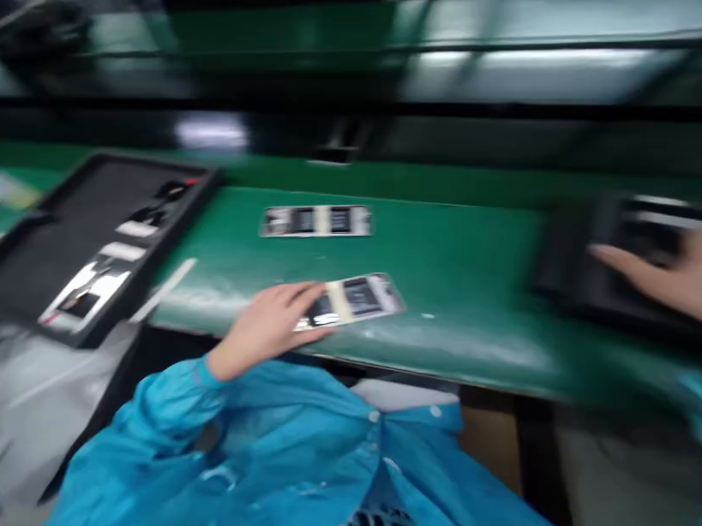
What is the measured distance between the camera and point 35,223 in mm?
357

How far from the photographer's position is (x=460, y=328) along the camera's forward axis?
0.383 meters

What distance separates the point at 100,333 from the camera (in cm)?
30.2

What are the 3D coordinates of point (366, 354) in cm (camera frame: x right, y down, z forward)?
(1.5, 15.4, 35.8)

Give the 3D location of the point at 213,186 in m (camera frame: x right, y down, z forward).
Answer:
(-0.239, -0.181, 0.423)

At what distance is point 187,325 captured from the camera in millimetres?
342

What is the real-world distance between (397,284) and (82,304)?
1.485 ft

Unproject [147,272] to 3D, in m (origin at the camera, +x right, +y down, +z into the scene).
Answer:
(-0.317, 0.020, 0.353)

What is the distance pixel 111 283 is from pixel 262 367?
13.60 inches

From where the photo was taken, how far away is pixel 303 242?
0.415 meters

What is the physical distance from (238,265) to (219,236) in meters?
0.080

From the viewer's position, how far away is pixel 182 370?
28.3 cm

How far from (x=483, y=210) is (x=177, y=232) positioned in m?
0.498

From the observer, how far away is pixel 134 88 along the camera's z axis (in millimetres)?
889

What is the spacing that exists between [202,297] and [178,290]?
4.5cm

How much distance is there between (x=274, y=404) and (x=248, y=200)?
1.493ft

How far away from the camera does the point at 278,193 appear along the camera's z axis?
453 millimetres

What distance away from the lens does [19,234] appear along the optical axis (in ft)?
1.138
